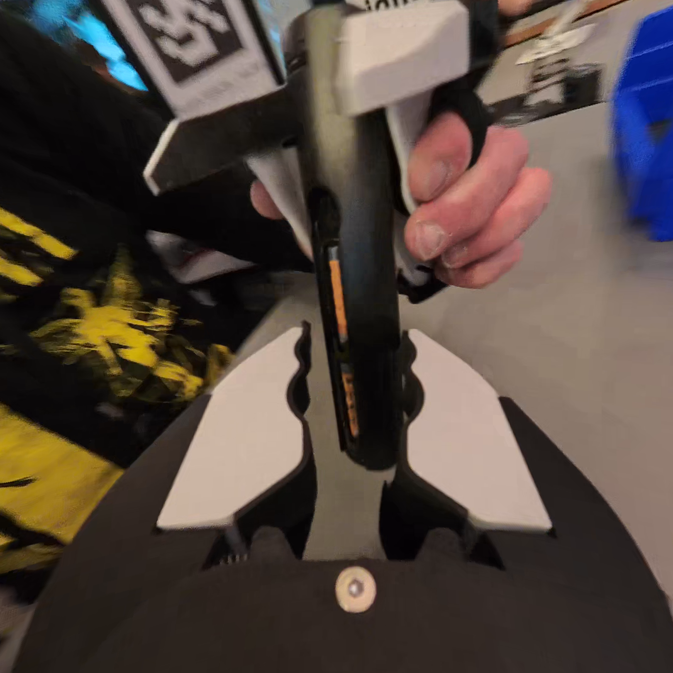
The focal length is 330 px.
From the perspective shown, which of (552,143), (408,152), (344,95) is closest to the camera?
(344,95)

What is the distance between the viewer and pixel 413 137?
0.111 m

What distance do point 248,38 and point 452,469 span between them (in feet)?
2.721

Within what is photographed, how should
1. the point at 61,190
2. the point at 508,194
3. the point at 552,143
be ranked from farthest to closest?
the point at 552,143, the point at 61,190, the point at 508,194

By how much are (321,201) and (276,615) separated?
120 millimetres

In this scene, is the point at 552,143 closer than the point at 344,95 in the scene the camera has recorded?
No

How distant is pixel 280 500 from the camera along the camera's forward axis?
66 millimetres

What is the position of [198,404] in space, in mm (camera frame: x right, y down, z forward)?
(-36, 19, 91)

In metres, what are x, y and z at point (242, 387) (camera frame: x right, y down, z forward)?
(-0.026, 0.015, 0.096)

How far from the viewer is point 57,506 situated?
0.867 ft

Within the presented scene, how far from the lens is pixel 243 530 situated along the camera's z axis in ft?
0.203

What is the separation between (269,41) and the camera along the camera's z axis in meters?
0.669

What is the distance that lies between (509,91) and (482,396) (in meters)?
1.198

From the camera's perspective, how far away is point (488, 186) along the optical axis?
0.122 m

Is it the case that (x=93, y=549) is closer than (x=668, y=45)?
Yes

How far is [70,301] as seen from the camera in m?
0.287

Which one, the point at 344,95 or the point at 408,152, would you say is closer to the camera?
the point at 344,95

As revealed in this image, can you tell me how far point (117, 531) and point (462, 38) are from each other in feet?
0.457

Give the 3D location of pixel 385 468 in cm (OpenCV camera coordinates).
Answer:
(2.4, 6.3, 15.3)

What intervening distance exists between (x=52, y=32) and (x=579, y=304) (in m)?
5.582

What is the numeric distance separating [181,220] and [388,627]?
15.66 inches

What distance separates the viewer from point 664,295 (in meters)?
0.206

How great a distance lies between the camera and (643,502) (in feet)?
0.449
